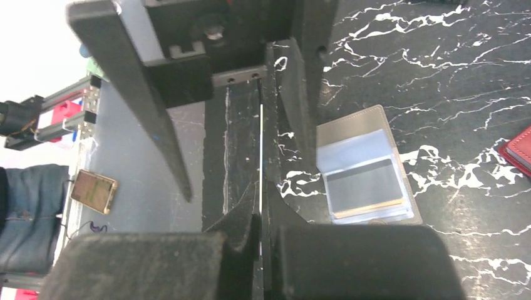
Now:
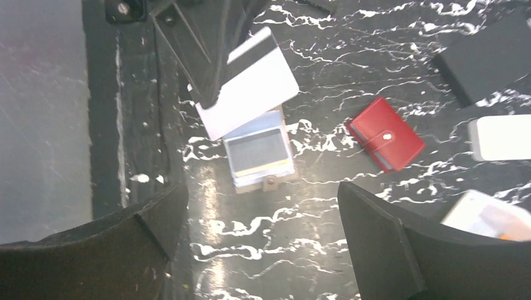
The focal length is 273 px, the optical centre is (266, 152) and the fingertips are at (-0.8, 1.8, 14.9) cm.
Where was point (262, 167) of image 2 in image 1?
[367, 207]
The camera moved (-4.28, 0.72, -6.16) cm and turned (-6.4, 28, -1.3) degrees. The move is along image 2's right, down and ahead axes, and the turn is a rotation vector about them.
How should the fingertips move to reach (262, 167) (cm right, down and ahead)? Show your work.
Same point in image 1: (367, 207)
Lens distortion: small
With the camera's turn undone = (367, 207) rotated by (6.4, -28, 1.3) degrees = (228, 174)
Parallax in x = 228 − 262 = -34 px
Pixels from centre = 228 − 266 = -38 px
Depth = (focal length × move right − pixels from centre × move ahead) / parallax = (273 × (-4.28) − (-38) × (-6.16)) / (-34) = (-1168.44 − 234.08) / (-34) = -1402.52 / (-34) = 41.3 cm
Right of the camera = (x − centre x) × depth / focal length = (262 − 266) × 41.3 / 273 = -0.6 cm
Down from the camera = (y − centre y) × depth / focal length = (167 − 152) × 41.3 / 273 = 2.3 cm
From the fingertips = (right, down, depth) − fingertips = (-0.6, 2.3, 41.3) − (-0.8, 1.8, 14.9) = (0.2, 0.5, 26.4) cm
Between the fingers? no
